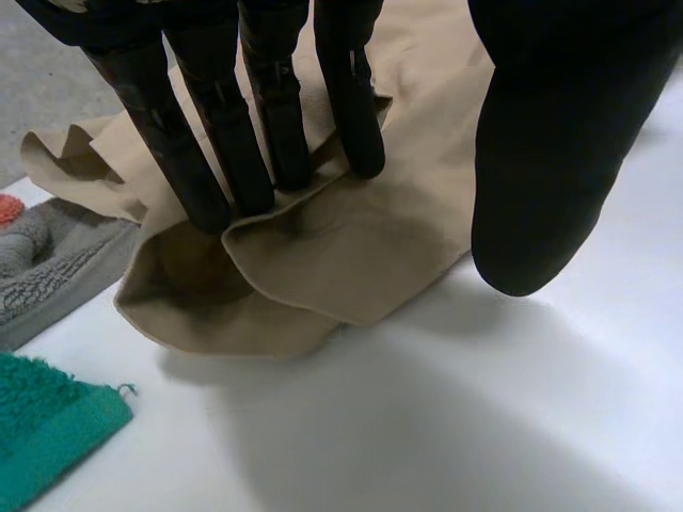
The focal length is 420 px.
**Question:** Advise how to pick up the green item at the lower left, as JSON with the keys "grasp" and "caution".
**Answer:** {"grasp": "pinch the hemmed edge or corner between the thumb and fingers and lift", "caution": "avoid snagging the loose thread at the corner"}

**Question:** Which one's further back, the teal towel at [49, 427] or the spot at pixel [316, 482]? Return JSON.
**Answer:** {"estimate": "teal towel at [49, 427]"}

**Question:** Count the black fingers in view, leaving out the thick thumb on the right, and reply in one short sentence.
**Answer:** There are four black fingers besides the thumb.

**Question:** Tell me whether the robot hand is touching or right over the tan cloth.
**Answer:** Yes, its fingers are on or right over the tan cloth.

